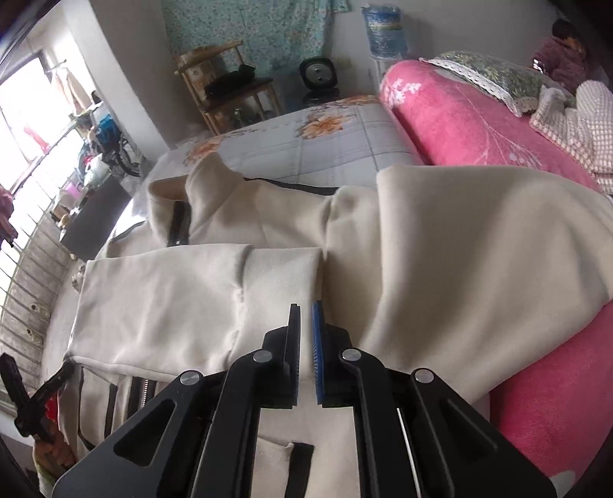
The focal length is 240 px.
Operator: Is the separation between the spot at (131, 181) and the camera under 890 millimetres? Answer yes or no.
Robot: No.
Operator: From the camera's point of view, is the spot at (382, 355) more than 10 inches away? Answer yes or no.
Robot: No.
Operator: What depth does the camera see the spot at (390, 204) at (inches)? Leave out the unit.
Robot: 6.2
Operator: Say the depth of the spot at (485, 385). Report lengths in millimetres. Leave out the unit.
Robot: 105
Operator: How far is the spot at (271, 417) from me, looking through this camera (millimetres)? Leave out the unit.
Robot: 131
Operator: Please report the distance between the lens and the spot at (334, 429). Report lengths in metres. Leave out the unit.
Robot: 0.115
